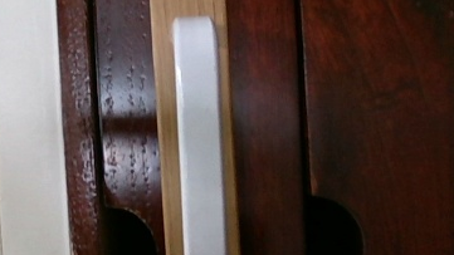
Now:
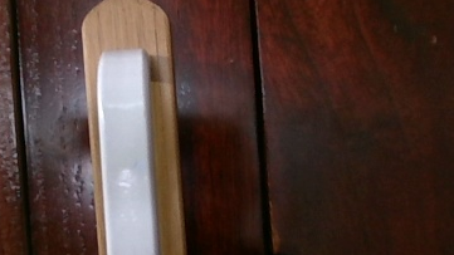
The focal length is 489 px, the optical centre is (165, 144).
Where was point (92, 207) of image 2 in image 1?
[156, 157]
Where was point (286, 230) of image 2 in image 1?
[322, 175]
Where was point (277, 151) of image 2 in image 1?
[315, 107]
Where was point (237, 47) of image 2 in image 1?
[282, 18]
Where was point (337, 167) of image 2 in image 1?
[367, 122]
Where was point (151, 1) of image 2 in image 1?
out of view
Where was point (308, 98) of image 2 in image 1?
[343, 62]
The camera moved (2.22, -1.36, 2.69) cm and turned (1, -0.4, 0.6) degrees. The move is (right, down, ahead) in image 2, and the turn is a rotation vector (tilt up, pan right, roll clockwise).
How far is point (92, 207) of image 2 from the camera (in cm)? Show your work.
Match in image 1: (156, 157)
Lens distortion: small
Corrected for the turn = (156, 157) rotated by (-1, 0.4, -0.6) degrees = (160, 166)
Disparity in x = 160 - 92 = 68 px
Pixels from centre = 160 - 165 = -5 px
Depth = (focal length * move right - pixels from centre * move ahead) / disparity = (489 * 2.22 - (-5) * 2.69) / 68 = (1085.58 - (-13.45)) / 68 = 1099.03 / 68 = 16.2 cm
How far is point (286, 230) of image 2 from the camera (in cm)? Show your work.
Match in image 1: (322, 175)
Lens distortion: small
Corrected for the turn = (322, 175) rotated by (-1, 0.4, -0.6) degrees = (326, 182)
Disparity in y = 182 - 230 = -48 px
Pixels from centre = 182 - 144 = 38 px
Depth = (focal length * move down - pixels from centre * move ahead) / disparity = (489 * (-1.36) - 38 * 2.69) / (-48) = (-665.04 - 102.22) / (-48) = -767.26 / (-48) = 16.0 cm
